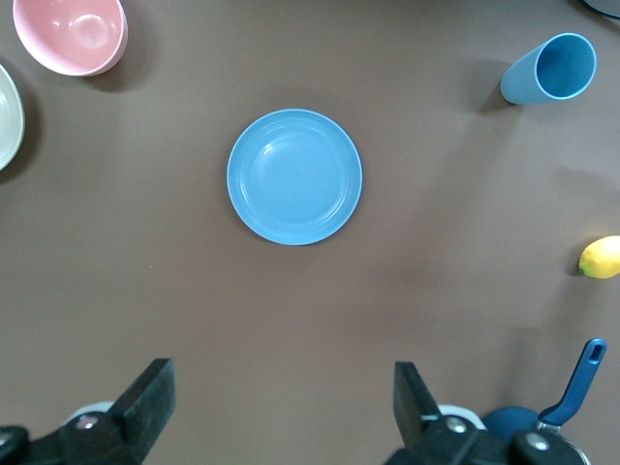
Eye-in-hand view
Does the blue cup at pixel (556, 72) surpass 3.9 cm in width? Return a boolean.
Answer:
true
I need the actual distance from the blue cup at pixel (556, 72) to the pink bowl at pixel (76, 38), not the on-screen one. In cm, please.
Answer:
~67.3 cm
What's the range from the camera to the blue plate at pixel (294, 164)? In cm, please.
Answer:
~56.6 cm
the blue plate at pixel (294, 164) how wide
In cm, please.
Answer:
~19.9 cm
